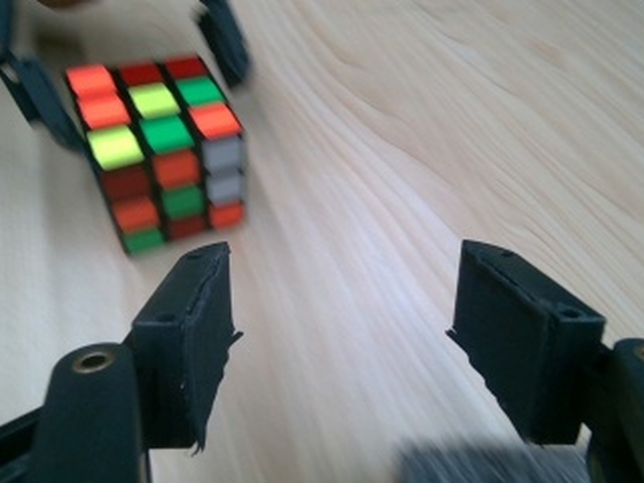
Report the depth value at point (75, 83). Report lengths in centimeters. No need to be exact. around 17 centimeters
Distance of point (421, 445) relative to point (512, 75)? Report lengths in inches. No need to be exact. around 11 inches
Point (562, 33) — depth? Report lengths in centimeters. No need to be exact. around 37 centimeters
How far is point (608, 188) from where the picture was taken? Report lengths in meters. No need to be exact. around 0.26 meters
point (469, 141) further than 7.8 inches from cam yep
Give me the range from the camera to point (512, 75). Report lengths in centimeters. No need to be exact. around 32 centimeters
